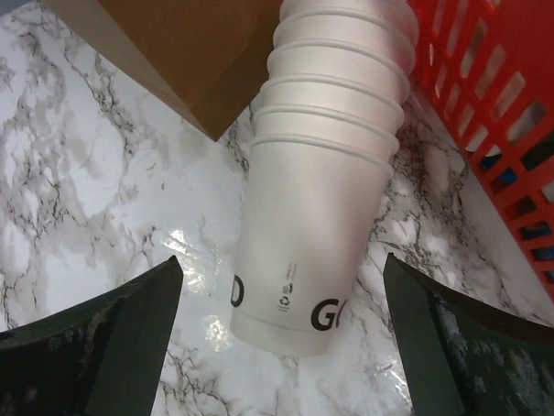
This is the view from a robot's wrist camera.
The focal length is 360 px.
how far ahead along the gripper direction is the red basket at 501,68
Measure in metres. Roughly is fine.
0.07 m.
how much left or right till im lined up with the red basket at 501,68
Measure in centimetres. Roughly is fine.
10 cm right.
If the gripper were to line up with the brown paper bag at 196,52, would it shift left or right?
Left.
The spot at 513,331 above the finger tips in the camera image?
No.
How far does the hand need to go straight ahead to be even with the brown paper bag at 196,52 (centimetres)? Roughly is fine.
12 cm.
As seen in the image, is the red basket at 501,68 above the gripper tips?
Yes.
